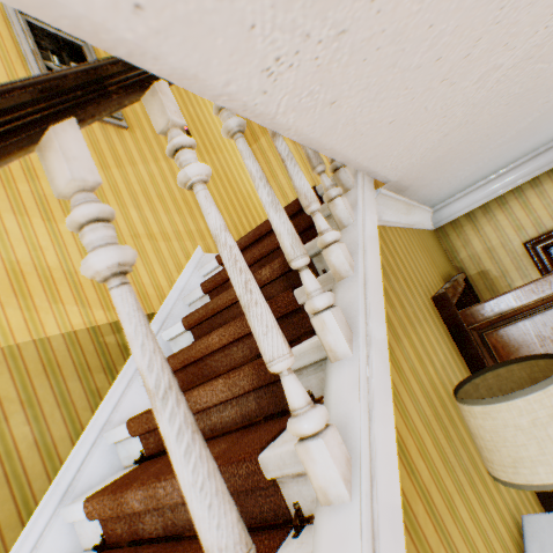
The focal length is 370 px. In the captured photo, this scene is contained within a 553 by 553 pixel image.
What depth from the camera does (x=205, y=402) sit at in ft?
5.31

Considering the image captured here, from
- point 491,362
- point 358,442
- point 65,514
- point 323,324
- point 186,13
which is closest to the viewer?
point 186,13

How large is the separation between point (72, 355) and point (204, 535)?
6.42 feet

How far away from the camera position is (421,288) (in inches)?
96.6

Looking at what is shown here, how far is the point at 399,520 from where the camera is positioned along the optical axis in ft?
2.76

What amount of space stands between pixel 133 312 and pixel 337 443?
1.77ft

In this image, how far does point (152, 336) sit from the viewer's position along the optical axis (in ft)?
1.94

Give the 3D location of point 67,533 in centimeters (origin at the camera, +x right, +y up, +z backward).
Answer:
(-101, -125, -171)

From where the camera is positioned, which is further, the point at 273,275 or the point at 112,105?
the point at 273,275

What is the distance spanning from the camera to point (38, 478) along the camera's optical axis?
1734mm

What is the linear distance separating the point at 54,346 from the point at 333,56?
2053 millimetres

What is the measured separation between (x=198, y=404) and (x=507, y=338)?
2118 mm

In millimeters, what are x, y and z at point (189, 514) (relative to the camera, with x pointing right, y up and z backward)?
(-322, -874, -1315)

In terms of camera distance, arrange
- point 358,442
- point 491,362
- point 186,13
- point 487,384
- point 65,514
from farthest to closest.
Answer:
point 491,362 > point 65,514 > point 487,384 > point 358,442 > point 186,13

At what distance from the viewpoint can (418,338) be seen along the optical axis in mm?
1864

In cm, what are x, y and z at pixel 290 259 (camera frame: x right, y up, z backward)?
(4, 5, -117)

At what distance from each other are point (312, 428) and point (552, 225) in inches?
165

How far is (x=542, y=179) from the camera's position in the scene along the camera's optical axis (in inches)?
153

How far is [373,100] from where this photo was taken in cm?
126

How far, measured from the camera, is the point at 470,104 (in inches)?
67.7

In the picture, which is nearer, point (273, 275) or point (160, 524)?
point (160, 524)

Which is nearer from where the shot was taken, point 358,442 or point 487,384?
point 358,442

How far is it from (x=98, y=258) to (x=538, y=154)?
14.5 feet
